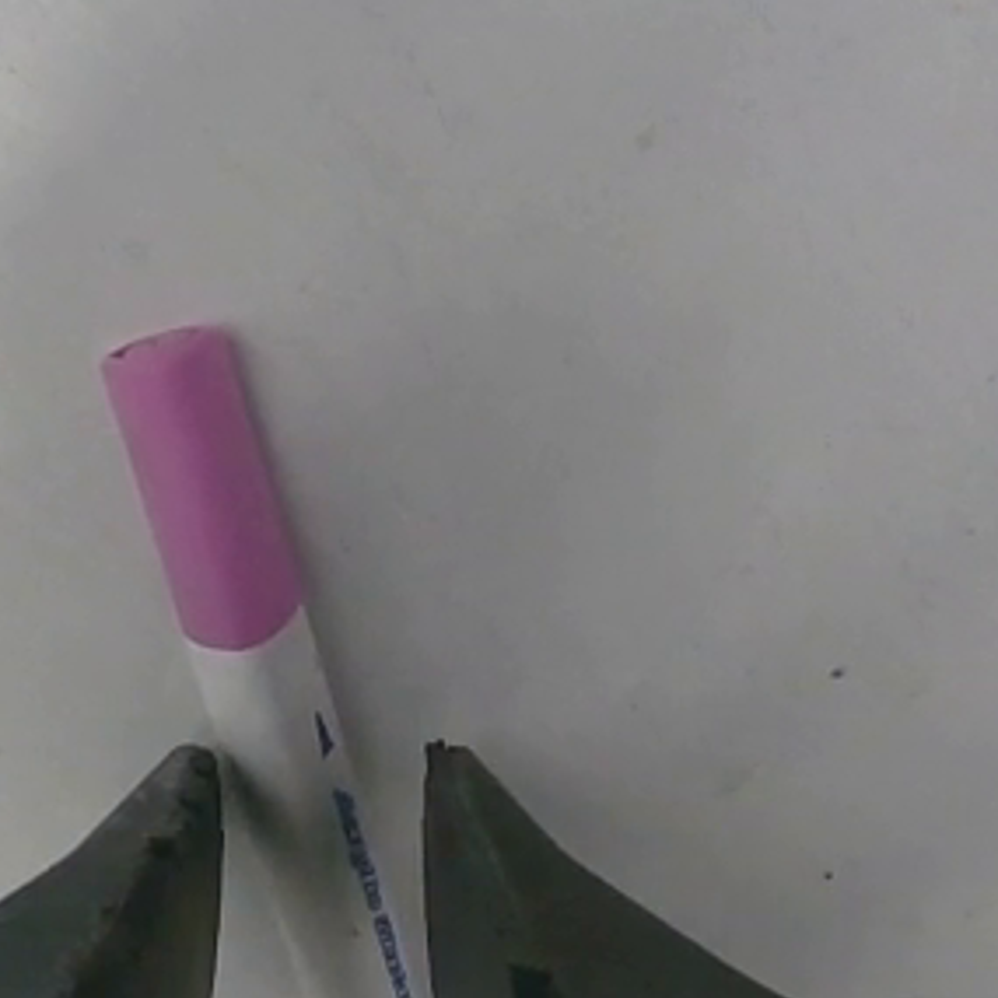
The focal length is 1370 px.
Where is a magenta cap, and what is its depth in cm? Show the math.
Pixel: (176, 386)
Edges: (160, 333), (251, 646)
Apparent size = √((251 - 160)² + (646 - 333)²) = 326 px
True size ≈ 3.3 cm
Depth = focal length × true size / apparent size = 1370 × 3.3 / 326 = 13.9 cm
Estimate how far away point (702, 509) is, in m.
0.147
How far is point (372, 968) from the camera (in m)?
0.158
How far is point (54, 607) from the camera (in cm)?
14.4
